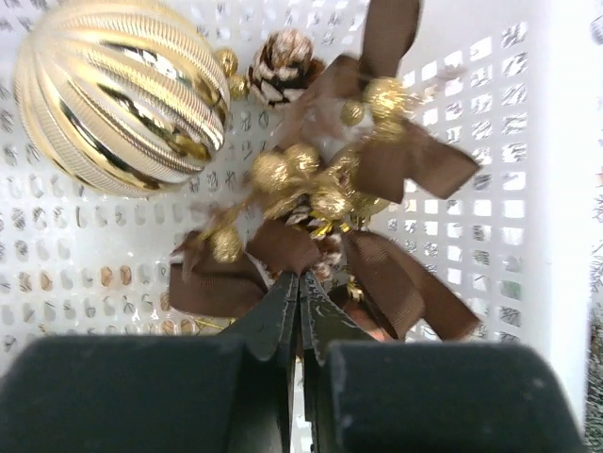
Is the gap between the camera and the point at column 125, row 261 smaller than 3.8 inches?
No

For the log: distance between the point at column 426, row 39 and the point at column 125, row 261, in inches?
As the crow flies, the point at column 426, row 39 to the point at column 125, row 261 is 7.2 inches.

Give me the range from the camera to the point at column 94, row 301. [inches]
Along the camera's viewing axis, the point at column 94, row 301 is 7.6 inches out.

